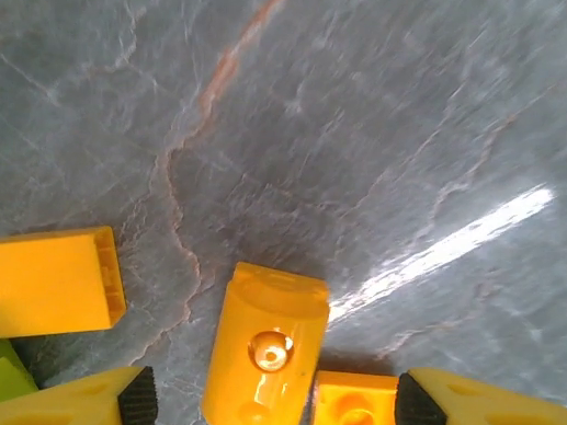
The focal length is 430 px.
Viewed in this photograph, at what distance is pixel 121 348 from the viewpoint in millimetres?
153

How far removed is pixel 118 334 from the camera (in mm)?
152

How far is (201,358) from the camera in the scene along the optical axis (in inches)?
6.08

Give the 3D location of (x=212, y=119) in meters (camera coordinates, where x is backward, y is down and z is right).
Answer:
(-0.141, -0.030, -0.023)

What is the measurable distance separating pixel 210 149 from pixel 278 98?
0.028 meters

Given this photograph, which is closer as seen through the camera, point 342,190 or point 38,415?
point 38,415

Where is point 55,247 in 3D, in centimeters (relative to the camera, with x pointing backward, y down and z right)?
(-13.1, 1.1, -7.1)

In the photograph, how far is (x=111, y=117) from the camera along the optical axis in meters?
0.140

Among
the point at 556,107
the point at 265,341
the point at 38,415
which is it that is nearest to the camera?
the point at 38,415

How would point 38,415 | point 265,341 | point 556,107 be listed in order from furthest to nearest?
1. point 556,107
2. point 265,341
3. point 38,415

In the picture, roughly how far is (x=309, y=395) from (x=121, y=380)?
0.309 feet

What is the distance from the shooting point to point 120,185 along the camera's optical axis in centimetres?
14.3

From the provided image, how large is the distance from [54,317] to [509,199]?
155 mm

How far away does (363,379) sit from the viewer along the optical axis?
0.485ft

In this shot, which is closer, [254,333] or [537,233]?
[254,333]

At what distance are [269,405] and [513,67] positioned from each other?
0.428 ft

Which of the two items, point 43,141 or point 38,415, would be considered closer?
point 38,415

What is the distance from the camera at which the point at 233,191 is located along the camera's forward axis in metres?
0.145

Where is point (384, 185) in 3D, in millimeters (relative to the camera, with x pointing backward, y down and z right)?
(-146, -9, 34)

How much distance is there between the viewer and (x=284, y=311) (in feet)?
0.404

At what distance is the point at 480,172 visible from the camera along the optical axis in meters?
0.145

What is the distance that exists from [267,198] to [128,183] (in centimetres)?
4.7

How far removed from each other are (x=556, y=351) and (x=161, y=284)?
0.145 m
